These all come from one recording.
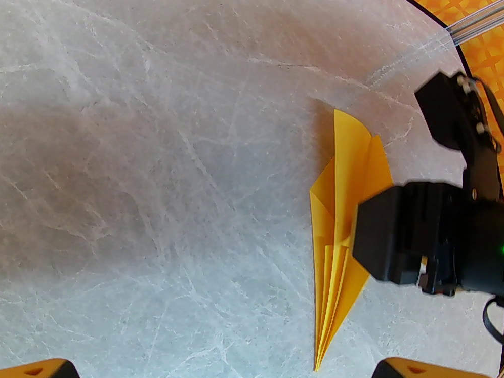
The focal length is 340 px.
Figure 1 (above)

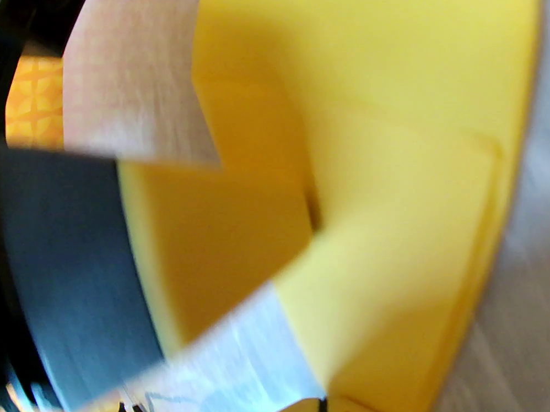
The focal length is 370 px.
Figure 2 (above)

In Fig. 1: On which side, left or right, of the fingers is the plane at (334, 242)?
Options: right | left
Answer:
right
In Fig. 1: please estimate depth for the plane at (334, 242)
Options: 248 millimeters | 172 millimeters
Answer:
248 millimeters
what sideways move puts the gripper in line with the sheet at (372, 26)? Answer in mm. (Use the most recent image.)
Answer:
8 millimeters right
